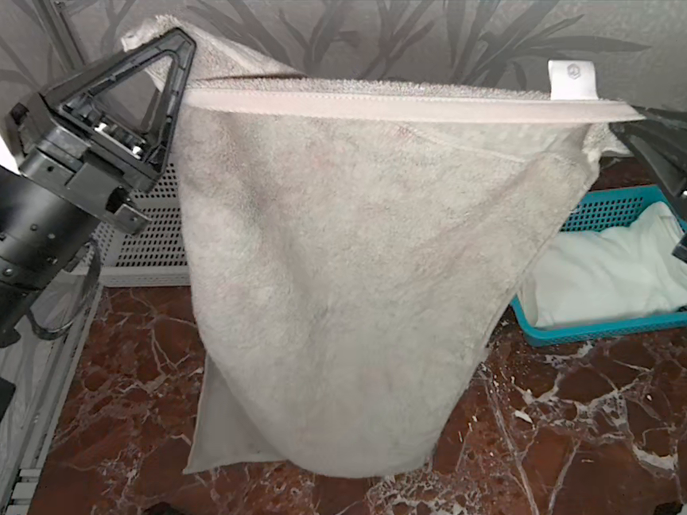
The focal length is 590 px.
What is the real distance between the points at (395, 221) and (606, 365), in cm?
63.2
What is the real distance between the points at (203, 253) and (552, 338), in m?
0.671
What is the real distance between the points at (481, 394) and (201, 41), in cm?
74.8
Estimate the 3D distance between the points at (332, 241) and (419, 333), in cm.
17.2
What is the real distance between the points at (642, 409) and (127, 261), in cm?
90.9
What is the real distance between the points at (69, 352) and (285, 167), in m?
0.756
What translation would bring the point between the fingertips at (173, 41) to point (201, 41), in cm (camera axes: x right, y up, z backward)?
1.5, 0.1, -0.3
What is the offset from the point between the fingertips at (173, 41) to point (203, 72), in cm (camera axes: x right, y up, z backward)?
1.4, -1.5, -0.9
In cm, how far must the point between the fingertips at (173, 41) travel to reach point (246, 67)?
4.3
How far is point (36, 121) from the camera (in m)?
0.278
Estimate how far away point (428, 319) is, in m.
0.617
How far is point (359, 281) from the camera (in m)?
0.571
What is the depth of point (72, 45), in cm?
104.2
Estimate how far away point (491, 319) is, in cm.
57.7
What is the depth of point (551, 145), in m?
0.412
